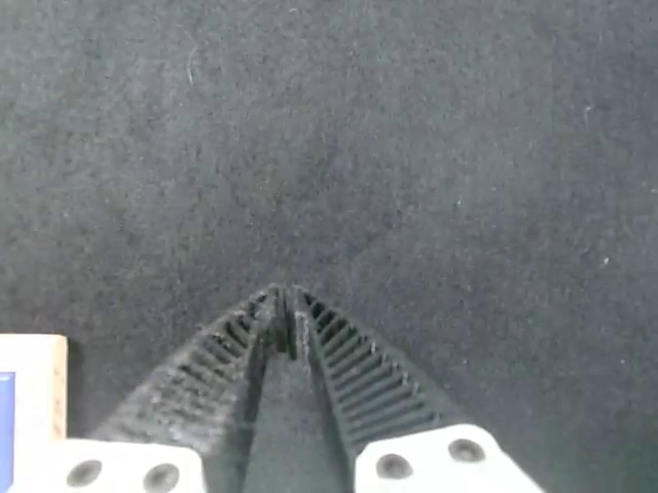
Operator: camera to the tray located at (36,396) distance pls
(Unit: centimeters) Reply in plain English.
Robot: The depth of the tray located at (36,396) is 13.6 centimeters.
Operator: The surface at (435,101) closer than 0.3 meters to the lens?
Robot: yes
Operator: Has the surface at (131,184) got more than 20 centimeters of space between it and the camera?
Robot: no
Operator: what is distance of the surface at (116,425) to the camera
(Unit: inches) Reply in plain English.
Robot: The surface at (116,425) has a depth from the camera of 3.2 inches.
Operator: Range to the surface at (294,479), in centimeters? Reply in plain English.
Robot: The distance from the camera to the surface at (294,479) is 14.0 centimeters.
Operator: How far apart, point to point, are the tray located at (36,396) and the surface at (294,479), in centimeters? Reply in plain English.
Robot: The tray located at (36,396) and the surface at (294,479) are 7.9 centimeters apart.
